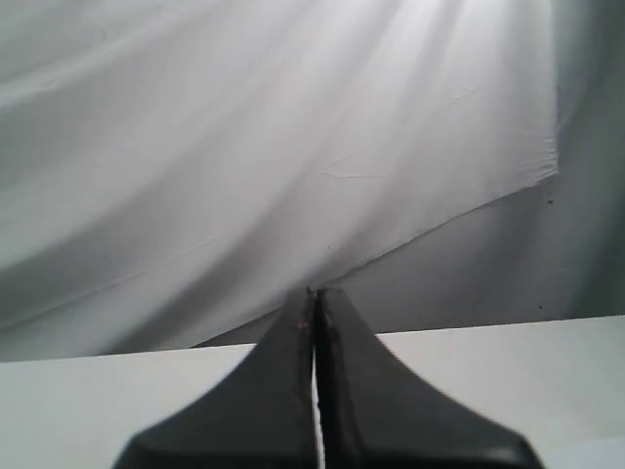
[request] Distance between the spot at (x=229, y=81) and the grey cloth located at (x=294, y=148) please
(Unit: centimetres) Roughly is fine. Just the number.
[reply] 17
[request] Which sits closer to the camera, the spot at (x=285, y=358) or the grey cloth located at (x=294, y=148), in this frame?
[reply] spot at (x=285, y=358)
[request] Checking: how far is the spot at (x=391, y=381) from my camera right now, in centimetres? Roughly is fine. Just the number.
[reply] 7
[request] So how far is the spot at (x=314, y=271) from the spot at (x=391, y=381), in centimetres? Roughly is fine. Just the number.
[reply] 94
